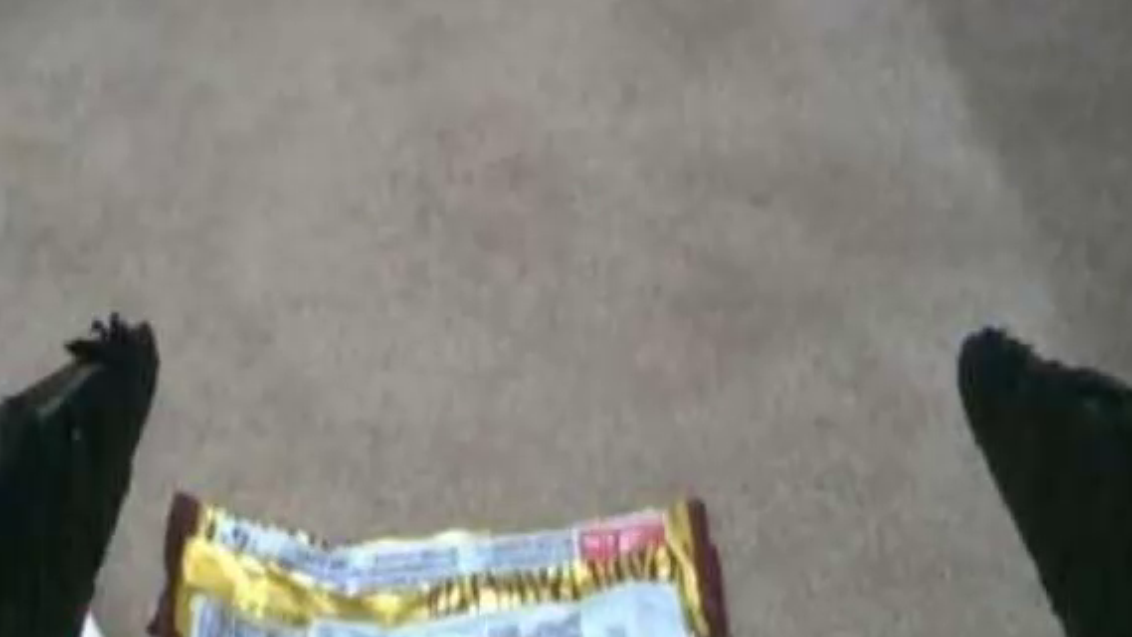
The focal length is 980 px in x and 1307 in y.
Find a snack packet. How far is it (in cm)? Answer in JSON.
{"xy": [456, 636], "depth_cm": 36.2}
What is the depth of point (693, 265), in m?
0.50
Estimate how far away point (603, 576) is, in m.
0.37
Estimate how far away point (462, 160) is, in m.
0.59
